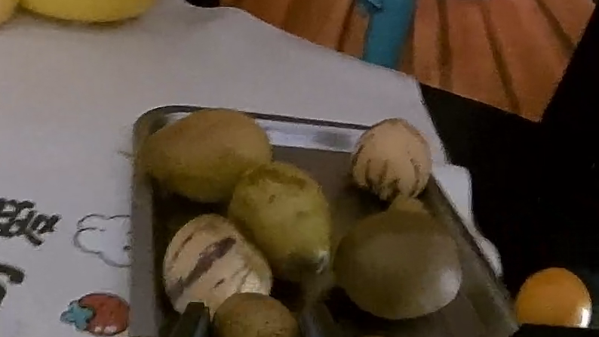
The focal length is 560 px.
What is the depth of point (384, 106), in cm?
53.7
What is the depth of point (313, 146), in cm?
41.3
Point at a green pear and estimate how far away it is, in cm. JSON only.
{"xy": [281, 218], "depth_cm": 26.5}
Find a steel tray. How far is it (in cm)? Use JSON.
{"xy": [145, 233], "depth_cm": 27.5}
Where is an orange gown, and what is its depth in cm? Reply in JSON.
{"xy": [458, 35], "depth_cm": 86.1}
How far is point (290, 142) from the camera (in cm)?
40.8
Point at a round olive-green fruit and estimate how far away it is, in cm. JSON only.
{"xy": [398, 264], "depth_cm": 26.3}
